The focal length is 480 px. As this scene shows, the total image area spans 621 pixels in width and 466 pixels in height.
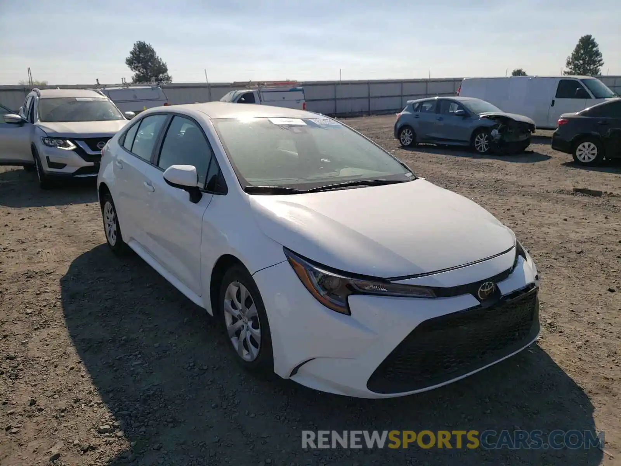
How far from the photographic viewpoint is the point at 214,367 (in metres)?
3.29

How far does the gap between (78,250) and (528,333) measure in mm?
4898

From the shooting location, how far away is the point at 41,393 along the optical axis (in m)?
3.03

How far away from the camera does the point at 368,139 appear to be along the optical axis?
14.6 feet

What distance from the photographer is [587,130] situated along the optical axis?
35.6 feet

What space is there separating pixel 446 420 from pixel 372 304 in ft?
3.06

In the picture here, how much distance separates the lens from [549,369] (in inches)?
127

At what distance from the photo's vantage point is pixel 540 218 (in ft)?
22.3

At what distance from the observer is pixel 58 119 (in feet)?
31.3

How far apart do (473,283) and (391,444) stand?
3.20 feet

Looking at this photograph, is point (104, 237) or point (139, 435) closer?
point (139, 435)

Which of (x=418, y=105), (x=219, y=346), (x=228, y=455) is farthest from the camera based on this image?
(x=418, y=105)

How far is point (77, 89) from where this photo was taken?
10.6m

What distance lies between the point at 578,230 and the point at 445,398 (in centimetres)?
433

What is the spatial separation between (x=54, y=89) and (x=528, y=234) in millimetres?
10338

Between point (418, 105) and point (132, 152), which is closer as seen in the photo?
point (132, 152)

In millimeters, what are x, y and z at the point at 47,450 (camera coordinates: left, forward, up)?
(1396, 2555, -1153)

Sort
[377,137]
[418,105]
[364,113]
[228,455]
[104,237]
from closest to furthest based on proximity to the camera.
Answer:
[228,455] < [104,237] < [418,105] < [377,137] < [364,113]

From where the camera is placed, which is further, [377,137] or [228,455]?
[377,137]

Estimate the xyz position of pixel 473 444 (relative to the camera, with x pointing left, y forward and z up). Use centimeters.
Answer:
(-88, 261, -114)

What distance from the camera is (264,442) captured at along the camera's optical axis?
8.54 feet

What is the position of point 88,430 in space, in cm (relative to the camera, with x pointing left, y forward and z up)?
(124, 269, -110)

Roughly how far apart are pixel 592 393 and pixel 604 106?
32.9ft
